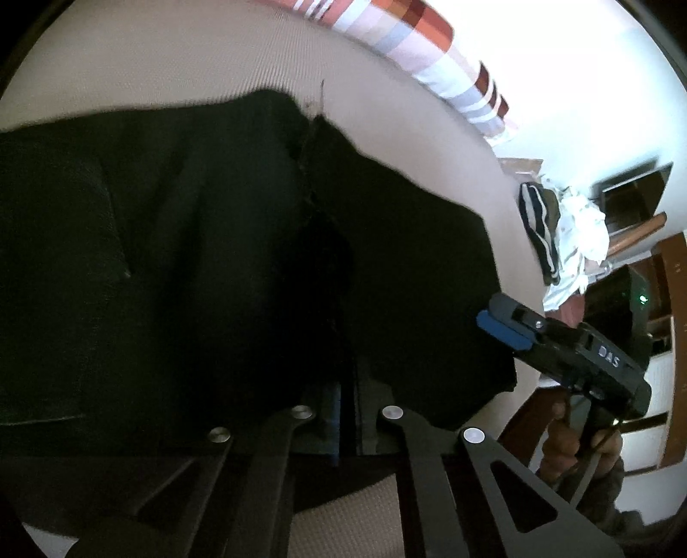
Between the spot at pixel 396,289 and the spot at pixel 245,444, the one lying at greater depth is the spot at pixel 396,289.
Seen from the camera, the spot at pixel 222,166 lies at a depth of 12.4 cm.
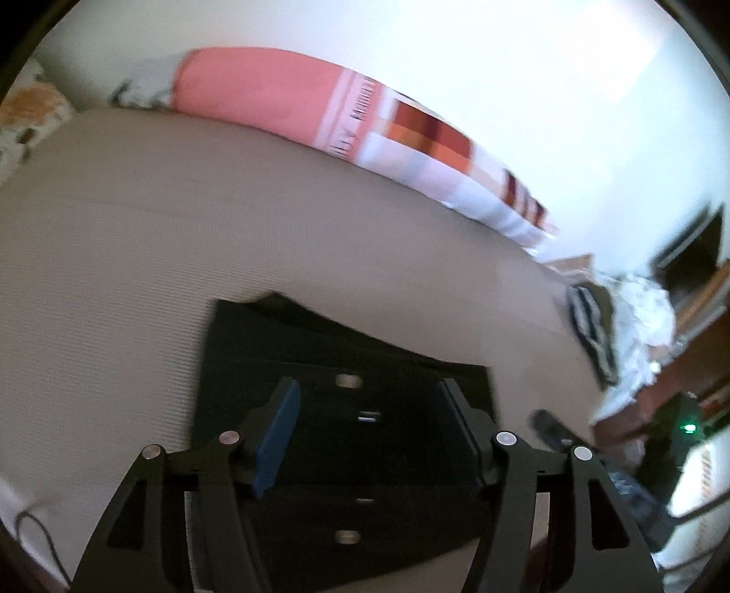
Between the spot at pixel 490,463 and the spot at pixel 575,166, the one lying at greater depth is the spot at pixel 575,166.
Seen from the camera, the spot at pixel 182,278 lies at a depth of 22.5 cm.
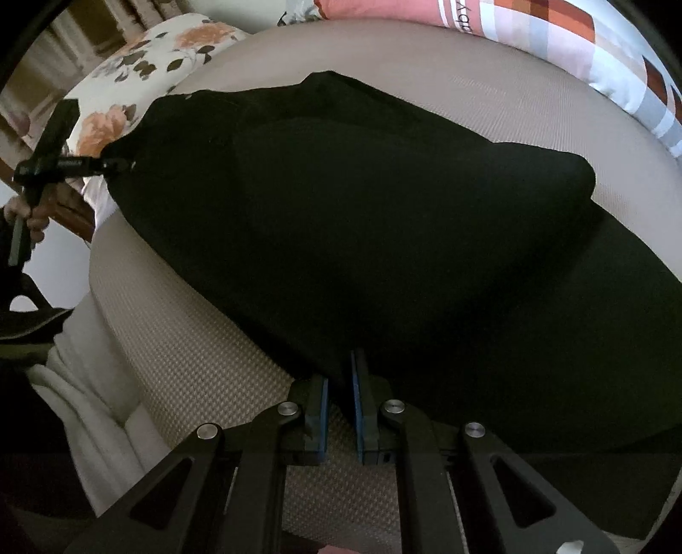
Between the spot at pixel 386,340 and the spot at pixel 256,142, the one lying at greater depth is the spot at pixel 256,142.
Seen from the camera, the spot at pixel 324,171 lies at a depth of 15.4 cm.
